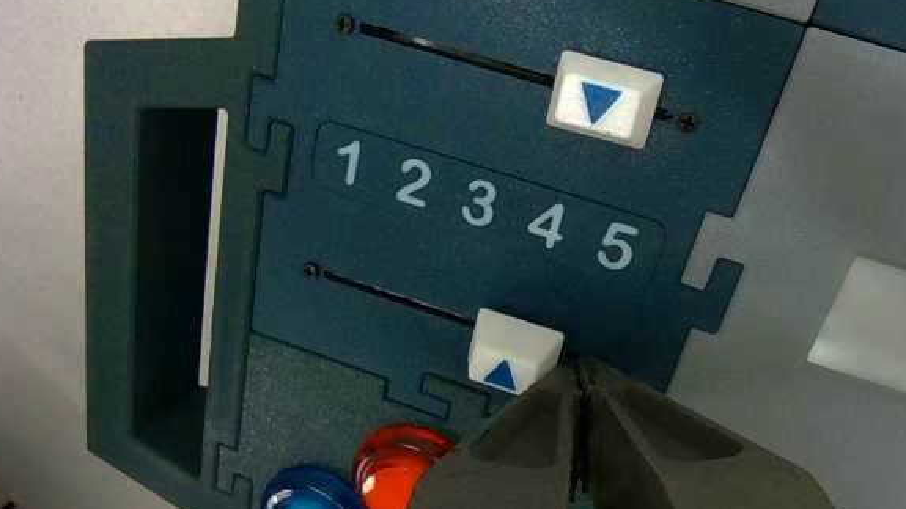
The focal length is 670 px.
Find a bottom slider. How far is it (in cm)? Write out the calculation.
Pixel: (516, 349)
Endpoints: (501, 388), (523, 320)
Span in the image = sqrt((523 - 501)**2 + (388 - 320)**2) = 71 px
True span ~ 1.5 cm
Distance from the camera = focal length * true span / span in the image = 670 * 1.5 / 71 = 14.2 cm
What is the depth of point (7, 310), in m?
0.300
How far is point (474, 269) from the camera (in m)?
0.146
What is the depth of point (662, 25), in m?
0.122
